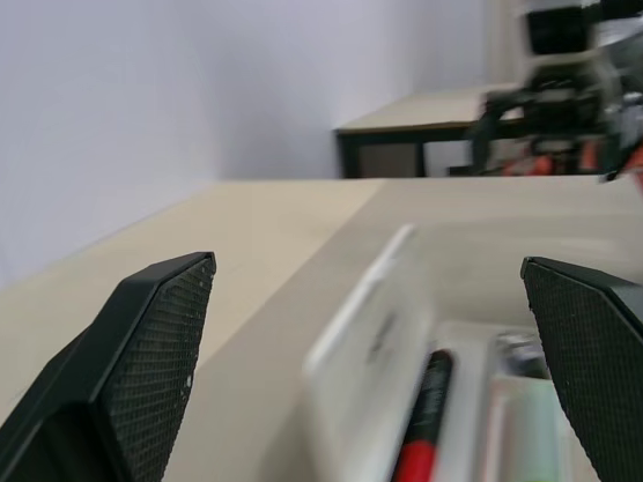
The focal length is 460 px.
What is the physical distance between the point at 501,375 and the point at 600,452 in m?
0.254

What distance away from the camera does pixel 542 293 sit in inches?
3.66

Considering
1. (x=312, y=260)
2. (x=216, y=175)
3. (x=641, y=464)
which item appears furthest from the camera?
(x=216, y=175)

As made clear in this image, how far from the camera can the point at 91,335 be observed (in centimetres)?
6.5

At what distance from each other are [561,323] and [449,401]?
0.745 ft

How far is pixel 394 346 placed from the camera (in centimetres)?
28.2

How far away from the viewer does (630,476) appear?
0.064 metres

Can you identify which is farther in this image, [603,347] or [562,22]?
[562,22]

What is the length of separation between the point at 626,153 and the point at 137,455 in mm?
347

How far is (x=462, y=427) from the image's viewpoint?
0.279 meters

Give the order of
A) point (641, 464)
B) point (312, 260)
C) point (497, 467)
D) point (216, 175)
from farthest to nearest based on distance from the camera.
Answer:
point (216, 175) > point (312, 260) > point (497, 467) > point (641, 464)

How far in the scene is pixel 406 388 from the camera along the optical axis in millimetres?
296

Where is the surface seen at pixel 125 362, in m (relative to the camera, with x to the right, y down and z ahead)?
(-0.027, 0.017, 0.062)

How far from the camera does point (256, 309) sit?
1.487 ft

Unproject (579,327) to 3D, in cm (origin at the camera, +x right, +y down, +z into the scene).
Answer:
(4.5, 1.5, 7.8)

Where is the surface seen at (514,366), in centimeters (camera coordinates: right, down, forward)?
(13.4, 8.8, 31.1)

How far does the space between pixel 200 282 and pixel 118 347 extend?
0.033 m

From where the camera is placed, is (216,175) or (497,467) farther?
(216,175)

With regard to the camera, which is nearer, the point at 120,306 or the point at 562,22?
the point at 120,306

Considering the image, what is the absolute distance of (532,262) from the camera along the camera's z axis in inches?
3.92

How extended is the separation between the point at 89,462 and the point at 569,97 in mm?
339

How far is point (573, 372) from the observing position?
8.0cm

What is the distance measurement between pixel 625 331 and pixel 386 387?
213 mm
